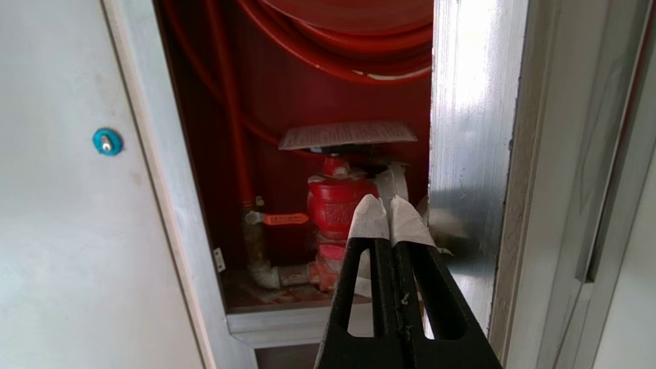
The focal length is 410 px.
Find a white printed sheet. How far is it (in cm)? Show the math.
Position in the image: (347, 135)
Opposite edges: (282, 138), (409, 129)
Span in the image = sqrt((409 - 282)**2 + (138 - 129)**2) = 127 px
Actual span ~ 19.6 cm
Depth = focal length * actual span / span in the image = 410 * 19.6 / 127 = 63.3 cm
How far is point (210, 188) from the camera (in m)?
0.694
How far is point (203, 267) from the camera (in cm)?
62.9
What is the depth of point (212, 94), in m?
0.638
